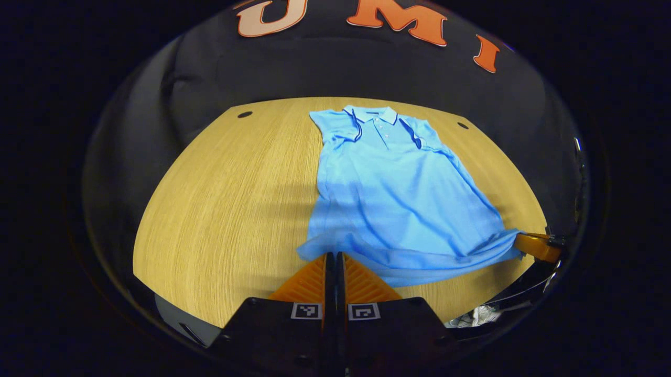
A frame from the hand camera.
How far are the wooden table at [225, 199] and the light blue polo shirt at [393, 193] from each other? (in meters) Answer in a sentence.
The segment joining the wooden table at [225, 199] and the light blue polo shirt at [393, 193] has a length of 0.282 m.

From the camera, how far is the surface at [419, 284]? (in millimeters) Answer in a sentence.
Looking through the camera, the surface at [419, 284] is about 159 mm away.

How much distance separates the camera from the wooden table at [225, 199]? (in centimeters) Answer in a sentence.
From where the picture was taken, the wooden table at [225, 199] is about 24.6 cm away.

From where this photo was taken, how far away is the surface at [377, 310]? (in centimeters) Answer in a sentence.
From the viewpoint of this photo, the surface at [377, 310] is 6.1 cm away.

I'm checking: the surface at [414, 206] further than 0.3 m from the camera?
nope

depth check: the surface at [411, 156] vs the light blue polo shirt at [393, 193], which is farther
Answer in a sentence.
Between the surface at [411, 156] and the light blue polo shirt at [393, 193], the object deeper in the scene is the surface at [411, 156].

